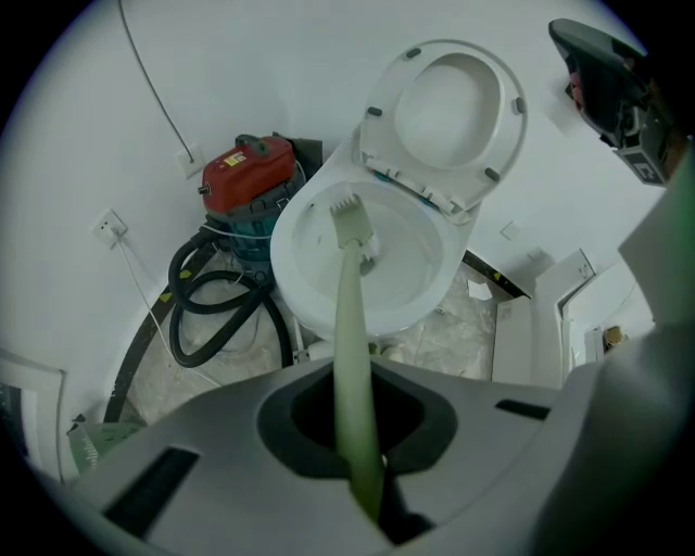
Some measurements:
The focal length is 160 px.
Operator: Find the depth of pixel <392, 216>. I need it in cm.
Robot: 45 cm, roughly.
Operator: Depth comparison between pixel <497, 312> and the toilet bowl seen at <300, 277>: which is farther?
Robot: Pixel <497, 312> is further away.
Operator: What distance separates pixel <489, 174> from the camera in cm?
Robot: The depth is 26 cm.
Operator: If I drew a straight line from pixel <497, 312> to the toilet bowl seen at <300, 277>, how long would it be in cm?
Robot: They're about 116 cm apart.
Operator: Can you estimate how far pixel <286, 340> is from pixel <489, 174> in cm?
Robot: Roughly 74 cm.
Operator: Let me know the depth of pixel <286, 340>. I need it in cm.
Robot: About 52 cm from the camera.
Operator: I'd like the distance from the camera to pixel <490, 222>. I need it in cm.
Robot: 66 cm.
